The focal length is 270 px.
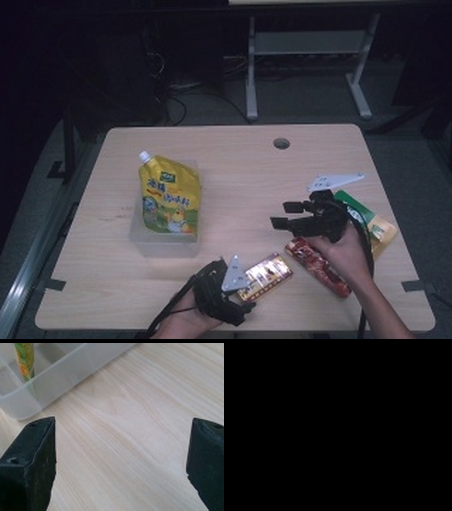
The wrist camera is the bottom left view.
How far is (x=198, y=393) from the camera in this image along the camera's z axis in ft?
0.882

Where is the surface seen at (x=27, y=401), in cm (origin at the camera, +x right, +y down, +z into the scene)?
(-8.8, -2.7, 27.3)

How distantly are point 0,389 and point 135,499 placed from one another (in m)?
0.237

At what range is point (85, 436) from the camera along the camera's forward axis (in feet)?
0.883

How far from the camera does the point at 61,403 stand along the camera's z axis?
304mm

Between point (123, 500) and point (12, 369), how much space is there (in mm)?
250

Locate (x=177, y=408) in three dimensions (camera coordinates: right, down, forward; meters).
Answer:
(0.063, -0.018, 0.264)

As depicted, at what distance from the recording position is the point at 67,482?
24.3cm

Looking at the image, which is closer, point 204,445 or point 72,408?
point 204,445

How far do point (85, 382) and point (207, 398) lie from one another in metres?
0.138

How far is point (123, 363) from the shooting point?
1.054 ft

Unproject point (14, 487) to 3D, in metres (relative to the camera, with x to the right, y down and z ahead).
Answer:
(-0.025, 0.015, 0.068)

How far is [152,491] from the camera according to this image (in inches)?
8.71

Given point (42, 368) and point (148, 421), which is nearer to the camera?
point (148, 421)

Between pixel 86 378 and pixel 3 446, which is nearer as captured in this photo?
pixel 3 446

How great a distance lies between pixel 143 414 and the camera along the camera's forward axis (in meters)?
0.269

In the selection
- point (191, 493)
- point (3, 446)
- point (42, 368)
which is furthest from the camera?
point (42, 368)

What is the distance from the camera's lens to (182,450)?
237 mm

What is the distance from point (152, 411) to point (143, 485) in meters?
0.079

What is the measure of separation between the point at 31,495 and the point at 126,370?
0.260 metres

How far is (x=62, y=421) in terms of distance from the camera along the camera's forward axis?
0.943ft

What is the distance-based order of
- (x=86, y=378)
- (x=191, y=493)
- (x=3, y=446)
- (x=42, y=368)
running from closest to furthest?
1. (x=191, y=493)
2. (x=3, y=446)
3. (x=86, y=378)
4. (x=42, y=368)

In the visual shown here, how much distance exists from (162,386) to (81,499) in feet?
0.469
